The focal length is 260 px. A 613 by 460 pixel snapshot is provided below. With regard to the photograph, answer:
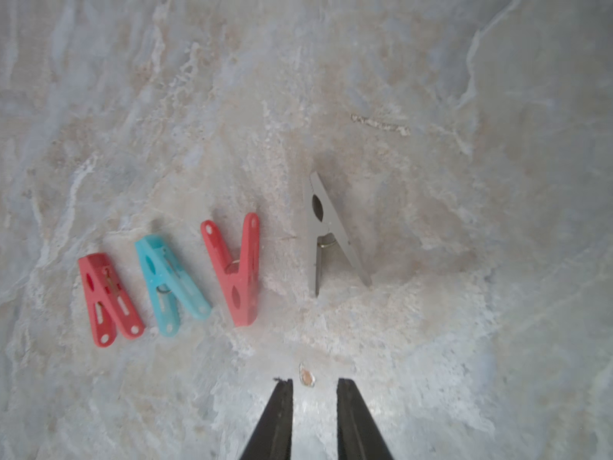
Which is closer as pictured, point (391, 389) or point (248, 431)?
point (391, 389)

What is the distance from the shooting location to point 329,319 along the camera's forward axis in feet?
0.437

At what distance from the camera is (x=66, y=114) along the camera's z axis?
171mm

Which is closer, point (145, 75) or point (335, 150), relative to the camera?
point (335, 150)

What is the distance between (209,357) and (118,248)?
0.087m

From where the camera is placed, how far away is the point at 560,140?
3.99 inches

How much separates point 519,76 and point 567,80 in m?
0.017

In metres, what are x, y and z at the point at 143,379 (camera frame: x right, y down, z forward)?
(-0.109, 0.094, 0.172)

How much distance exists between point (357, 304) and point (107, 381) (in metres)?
0.185

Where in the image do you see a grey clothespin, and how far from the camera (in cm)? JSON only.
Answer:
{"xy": [326, 229], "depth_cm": 12.1}

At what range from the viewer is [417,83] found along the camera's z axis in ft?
0.376

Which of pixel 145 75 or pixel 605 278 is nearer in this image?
pixel 605 278

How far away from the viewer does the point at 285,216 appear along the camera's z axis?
136 millimetres

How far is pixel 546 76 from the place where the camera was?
10.2cm

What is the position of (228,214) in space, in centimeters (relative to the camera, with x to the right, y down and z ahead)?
(-4.3, -0.7, 14.5)

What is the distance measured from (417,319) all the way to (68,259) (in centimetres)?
22.5

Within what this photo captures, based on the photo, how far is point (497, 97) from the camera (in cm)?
10.7

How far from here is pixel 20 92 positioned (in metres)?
0.180
